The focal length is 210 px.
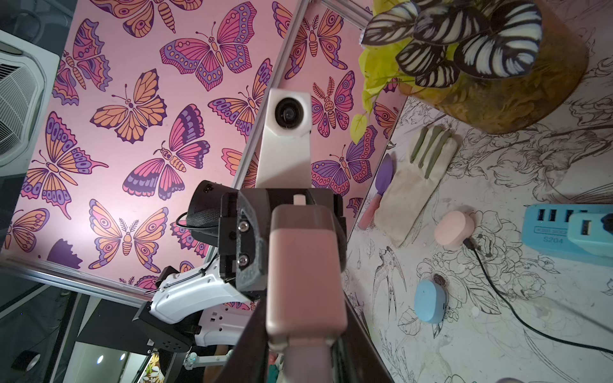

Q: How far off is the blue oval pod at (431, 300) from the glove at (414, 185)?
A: The glove at (414, 185) and the blue oval pod at (431, 300) are 8.9 in apart.
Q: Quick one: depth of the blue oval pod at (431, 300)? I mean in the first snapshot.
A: The camera is separated from the blue oval pod at (431, 300) by 13.1 in.
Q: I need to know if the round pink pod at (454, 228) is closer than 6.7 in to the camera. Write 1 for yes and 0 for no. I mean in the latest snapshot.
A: 0
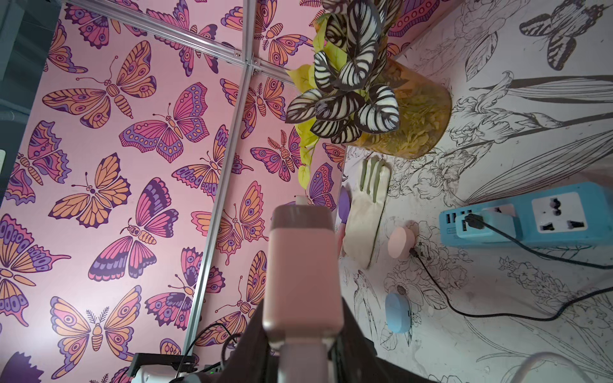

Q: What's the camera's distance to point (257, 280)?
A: The distance between the lens and point (257, 280) is 29.4 in.
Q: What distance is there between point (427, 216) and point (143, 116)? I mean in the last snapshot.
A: Point (427, 216) and point (143, 116) sit about 32.4 in from each other.
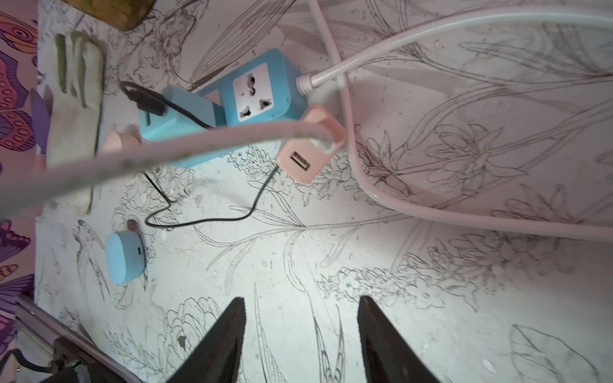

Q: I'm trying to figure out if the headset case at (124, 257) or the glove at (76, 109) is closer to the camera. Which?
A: Depth-wise, of the headset case at (124, 257) and the glove at (76, 109), the nearer is the headset case.
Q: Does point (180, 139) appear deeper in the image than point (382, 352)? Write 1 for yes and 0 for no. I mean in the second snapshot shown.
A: 1
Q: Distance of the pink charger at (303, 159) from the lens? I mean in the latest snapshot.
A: The pink charger at (303, 159) sits 5.2 in from the camera.
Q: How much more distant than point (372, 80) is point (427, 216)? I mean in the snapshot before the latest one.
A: Depth-wise, point (427, 216) exceeds point (372, 80) by 4.0 in.
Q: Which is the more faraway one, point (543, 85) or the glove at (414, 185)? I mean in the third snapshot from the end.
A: Out of point (543, 85) and the glove at (414, 185), the one further from the camera is the glove at (414, 185).
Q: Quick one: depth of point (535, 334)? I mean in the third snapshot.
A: The distance between the lens and point (535, 334) is 4.8 in.
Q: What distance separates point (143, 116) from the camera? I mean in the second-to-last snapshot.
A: The distance from the camera to point (143, 116) comes out to 26.8 in.
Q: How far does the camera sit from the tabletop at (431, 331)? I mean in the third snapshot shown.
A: Along the camera's viewing axis, the tabletop at (431, 331) is 5.6 in out.
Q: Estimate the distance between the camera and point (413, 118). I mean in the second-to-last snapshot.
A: Point (413, 118) sits 14.8 in from the camera.
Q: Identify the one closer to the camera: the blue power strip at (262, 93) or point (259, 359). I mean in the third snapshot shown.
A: Between point (259, 359) and the blue power strip at (262, 93), the nearer to the camera turns out to be the blue power strip at (262, 93).
